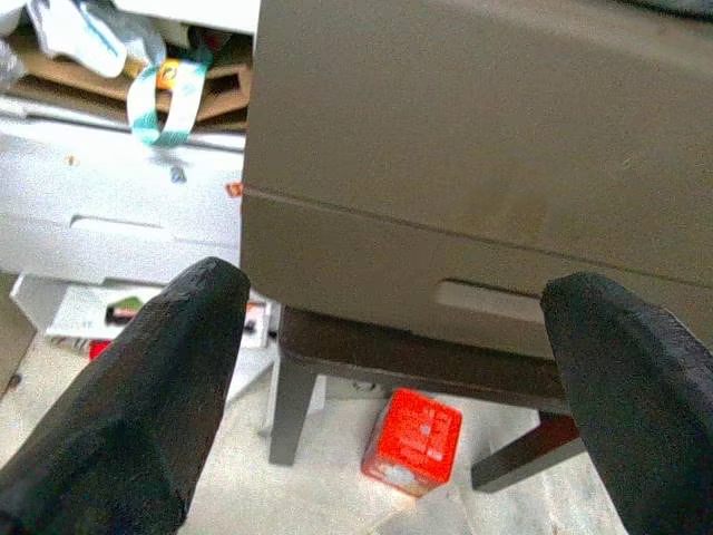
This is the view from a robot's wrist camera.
[request] Is the small red carton at column 410, row 437 nearer the camera than the dark stool at column 423, row 373, or is it the reverse? Answer in a sentence.
[reply] Of the small red carton at column 410, row 437 and the dark stool at column 423, row 373, nearest the camera position is the dark stool.
[request] Is the surface at column 407, row 215 nearer the camera than the surface at column 337, row 396, or is it the reverse? Answer in a sentence.
[reply] Of the surface at column 407, row 215 and the surface at column 337, row 396, nearest the camera position is the surface at column 407, row 215.
[request] Is the surface at column 458, row 127 nearer the camera than the surface at column 86, row 133, or is it the reverse? Answer in a sentence.
[reply] Of the surface at column 458, row 127 and the surface at column 86, row 133, nearest the camera position is the surface at column 458, row 127.
[request] Is the surface at column 632, row 175 nearer the camera than the surface at column 26, row 142, or is it the reverse? Answer in a sentence.
[reply] Of the surface at column 632, row 175 and the surface at column 26, row 142, nearest the camera position is the surface at column 632, row 175.
[request] So is the surface at column 192, row 132 further from the camera than 60 cm, would you say? (yes/no)
[reply] no
[request] How much is the distance from the small red carton at column 410, row 437 to the dark stool at column 423, row 373? Answer in a sentence.
[reply] Measured in 3D, the distance from the small red carton at column 410, row 437 to the dark stool at column 423, row 373 is 32.0 cm.
